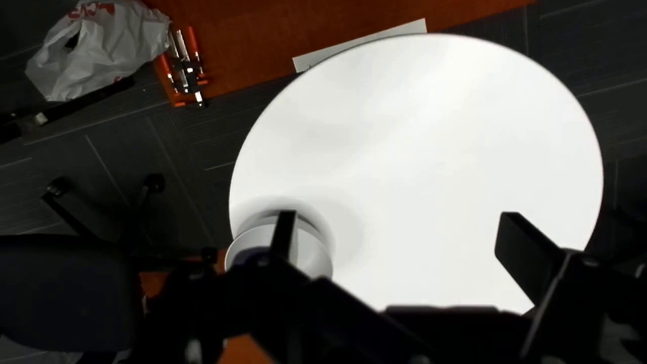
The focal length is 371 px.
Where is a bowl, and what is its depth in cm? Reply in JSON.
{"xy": [314, 255], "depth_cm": 60.6}
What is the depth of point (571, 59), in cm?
117.8
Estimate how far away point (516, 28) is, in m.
1.142
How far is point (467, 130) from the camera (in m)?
0.542
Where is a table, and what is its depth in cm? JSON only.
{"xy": [430, 141], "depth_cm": 55.1}
